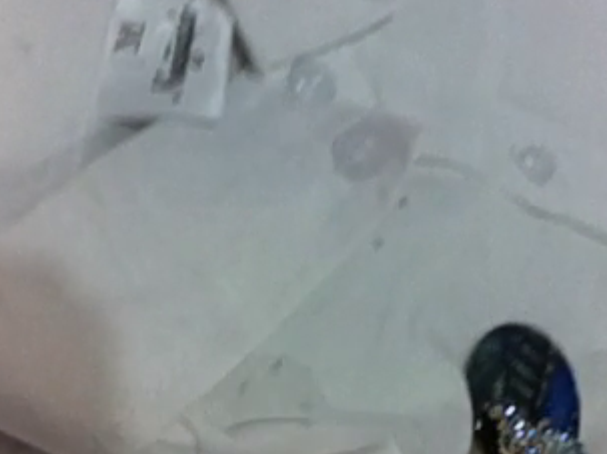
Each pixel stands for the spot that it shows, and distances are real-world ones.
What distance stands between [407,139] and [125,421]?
9.5 cm

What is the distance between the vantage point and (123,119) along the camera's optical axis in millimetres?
140

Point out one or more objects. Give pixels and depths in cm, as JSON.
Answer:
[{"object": "collar label", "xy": [169, 53], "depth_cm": 14.4}, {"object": "garment", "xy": [555, 31], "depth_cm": 20.6}]

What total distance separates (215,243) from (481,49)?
99mm

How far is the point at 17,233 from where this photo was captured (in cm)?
12.4

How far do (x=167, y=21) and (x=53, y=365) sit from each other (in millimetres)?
77

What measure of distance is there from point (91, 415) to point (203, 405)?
0.025m

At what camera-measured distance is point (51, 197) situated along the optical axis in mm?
129

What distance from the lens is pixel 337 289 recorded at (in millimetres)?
155

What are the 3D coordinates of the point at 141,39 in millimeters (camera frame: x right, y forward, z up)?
(-35, 142, 41)

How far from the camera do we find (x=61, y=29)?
135 millimetres

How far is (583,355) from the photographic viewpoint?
189mm

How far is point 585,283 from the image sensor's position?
0.193 meters

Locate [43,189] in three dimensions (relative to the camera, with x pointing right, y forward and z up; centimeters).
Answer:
(-5.2, 13.1, 0.8)

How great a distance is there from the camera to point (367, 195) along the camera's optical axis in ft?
0.524

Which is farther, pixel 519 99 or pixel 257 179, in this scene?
pixel 519 99

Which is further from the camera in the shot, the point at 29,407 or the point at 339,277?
the point at 339,277

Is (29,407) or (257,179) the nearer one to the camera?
(29,407)
